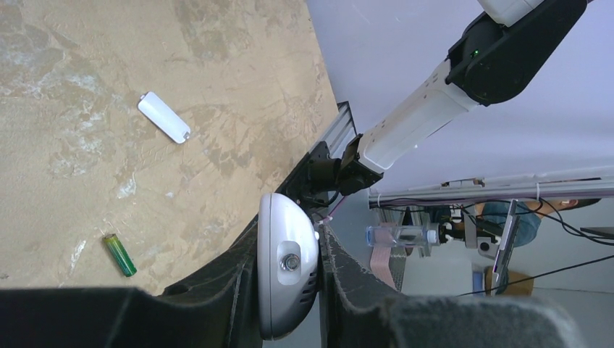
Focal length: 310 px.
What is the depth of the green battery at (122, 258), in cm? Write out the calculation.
Real span: about 4.4 cm
Edge pixels: (108, 235), (132, 275)
Span in the image = sqrt((132 - 108)^2 + (275 - 235)^2) = 47 px
Depth = focal length * real span / span in the image = 310 * 4.4 / 47 = 29.0 cm
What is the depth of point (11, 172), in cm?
22.7
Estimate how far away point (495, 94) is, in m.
0.35
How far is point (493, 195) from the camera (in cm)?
77.6
